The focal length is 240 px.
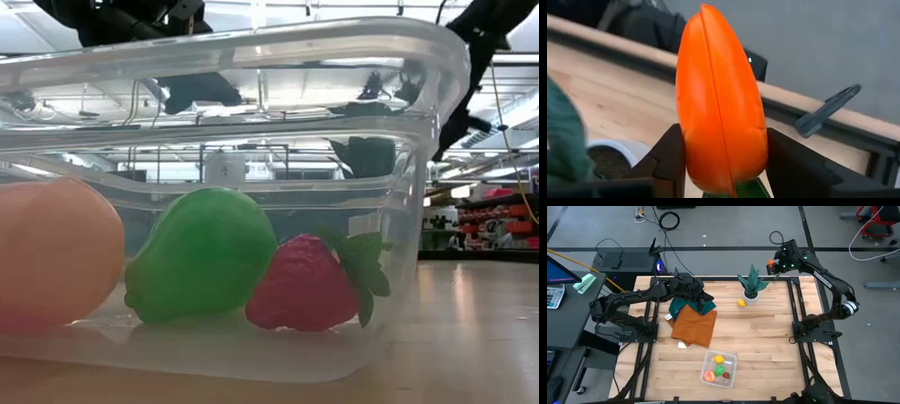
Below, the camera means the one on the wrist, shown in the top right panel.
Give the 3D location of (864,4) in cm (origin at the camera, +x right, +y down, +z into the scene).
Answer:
(69.7, -47.2, 122.5)

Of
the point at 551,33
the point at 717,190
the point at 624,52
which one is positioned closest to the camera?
the point at 717,190

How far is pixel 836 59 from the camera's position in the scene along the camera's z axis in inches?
46.69

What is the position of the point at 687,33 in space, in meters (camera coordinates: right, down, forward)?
(-0.015, -0.028, 0.099)

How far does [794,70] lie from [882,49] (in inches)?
16.34

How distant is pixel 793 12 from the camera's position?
1.249m

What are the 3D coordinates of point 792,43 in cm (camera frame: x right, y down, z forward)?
(34.6, -27.8, 121.9)

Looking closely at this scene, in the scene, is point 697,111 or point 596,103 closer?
point 697,111

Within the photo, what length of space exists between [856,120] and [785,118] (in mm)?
81

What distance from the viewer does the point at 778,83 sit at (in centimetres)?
119.4

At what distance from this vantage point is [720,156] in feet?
0.284

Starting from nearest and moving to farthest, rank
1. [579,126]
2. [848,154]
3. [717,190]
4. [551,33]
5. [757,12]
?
[717,190] → [579,126] → [848,154] → [551,33] → [757,12]

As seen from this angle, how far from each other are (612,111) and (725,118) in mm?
290

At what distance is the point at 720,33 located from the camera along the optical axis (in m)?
0.095

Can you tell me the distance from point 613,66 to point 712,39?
0.299 meters

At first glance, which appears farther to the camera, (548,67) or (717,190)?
(548,67)

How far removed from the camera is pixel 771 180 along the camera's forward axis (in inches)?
3.79

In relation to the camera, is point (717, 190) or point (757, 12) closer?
point (717, 190)

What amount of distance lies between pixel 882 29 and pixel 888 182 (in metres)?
1.178

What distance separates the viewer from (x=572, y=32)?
0.355 meters

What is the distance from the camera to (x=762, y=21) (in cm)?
125.5

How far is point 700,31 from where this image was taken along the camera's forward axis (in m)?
0.096
